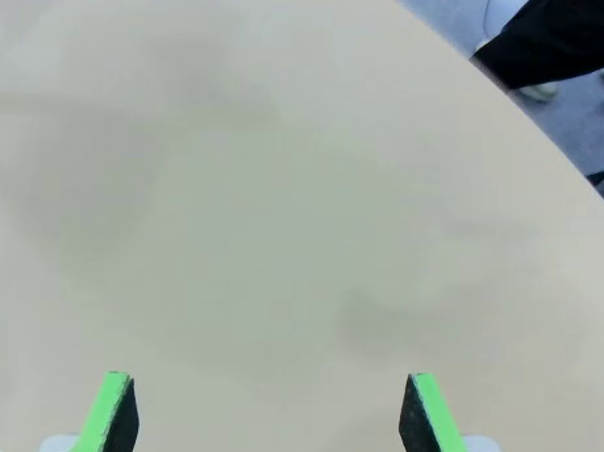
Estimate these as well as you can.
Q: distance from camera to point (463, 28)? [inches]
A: Somewhere near 58.9 inches.
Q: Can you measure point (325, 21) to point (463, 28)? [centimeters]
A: 128.2 centimeters
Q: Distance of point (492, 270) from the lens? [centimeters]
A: Approximately 41.0 centimeters.
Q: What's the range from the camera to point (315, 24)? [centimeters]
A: Depth: 43.8 centimeters.
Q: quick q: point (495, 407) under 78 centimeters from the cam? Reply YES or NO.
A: YES
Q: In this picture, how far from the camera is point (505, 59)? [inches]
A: Its depth is about 42.4 inches.
